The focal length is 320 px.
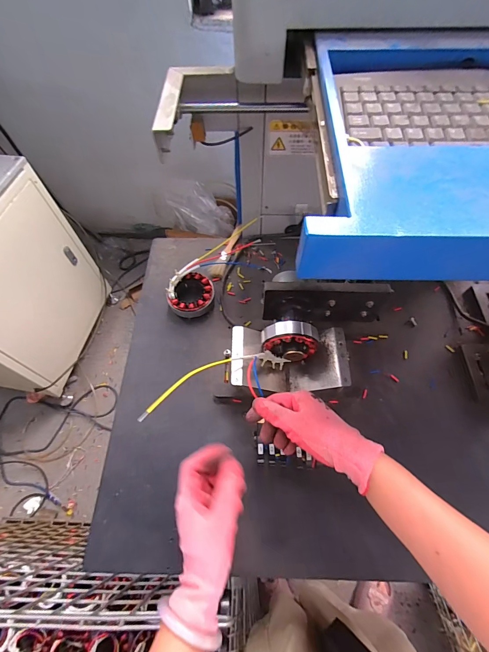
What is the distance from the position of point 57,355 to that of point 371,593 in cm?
132.3

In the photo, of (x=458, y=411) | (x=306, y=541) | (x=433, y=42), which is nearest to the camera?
(x=433, y=42)

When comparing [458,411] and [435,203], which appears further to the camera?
[458,411]

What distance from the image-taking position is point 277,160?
1.780 ft

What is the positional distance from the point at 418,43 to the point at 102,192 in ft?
5.473

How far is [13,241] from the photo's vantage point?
959 mm

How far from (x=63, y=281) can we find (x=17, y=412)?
61.5cm

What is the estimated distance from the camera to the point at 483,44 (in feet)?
1.089

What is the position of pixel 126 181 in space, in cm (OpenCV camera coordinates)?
(-61.6, -75.6, 164.6)

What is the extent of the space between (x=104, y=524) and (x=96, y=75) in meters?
1.691

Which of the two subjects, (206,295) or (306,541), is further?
(206,295)

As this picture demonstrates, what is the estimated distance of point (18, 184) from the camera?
93.7 centimetres

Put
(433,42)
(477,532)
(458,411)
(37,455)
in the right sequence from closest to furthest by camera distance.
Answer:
1. (477,532)
2. (433,42)
3. (458,411)
4. (37,455)

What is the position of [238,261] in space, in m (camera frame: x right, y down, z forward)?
(-0.012, -0.133, 0.654)

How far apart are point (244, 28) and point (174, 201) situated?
3.258 feet

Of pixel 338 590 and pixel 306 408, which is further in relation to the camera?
pixel 338 590

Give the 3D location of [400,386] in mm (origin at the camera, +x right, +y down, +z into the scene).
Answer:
(265, 102, 535)

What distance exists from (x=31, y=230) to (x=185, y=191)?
1.852 feet

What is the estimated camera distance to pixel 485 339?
0.552 metres

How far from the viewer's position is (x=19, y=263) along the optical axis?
995 mm

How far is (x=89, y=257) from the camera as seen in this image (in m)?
1.294

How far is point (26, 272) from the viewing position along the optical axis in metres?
1.027

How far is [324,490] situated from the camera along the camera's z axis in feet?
1.447
